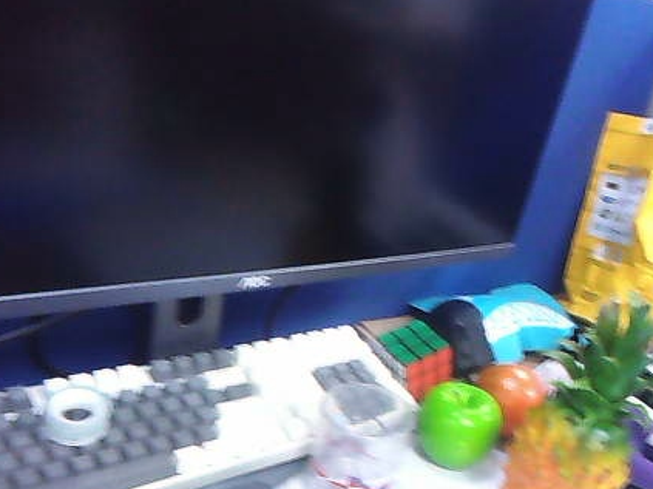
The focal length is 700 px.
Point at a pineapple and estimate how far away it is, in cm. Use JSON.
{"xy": [571, 448], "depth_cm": 56.2}
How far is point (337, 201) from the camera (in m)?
0.55
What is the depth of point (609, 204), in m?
0.92
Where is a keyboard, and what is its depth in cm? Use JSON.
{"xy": [201, 420], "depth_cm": 58.5}
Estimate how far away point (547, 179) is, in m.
0.90
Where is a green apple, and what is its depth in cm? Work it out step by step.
Location: (459, 414)
Opposite edges: (444, 467), (471, 386)
Apparent size = sqrt((471 - 444)**2 + (467 - 386)**2) = 85 px
Physical size ~ 8.0 cm
Distance from the camera = focal length * physical size / apparent size = 700 * 8.0 / 85 = 65.9 cm
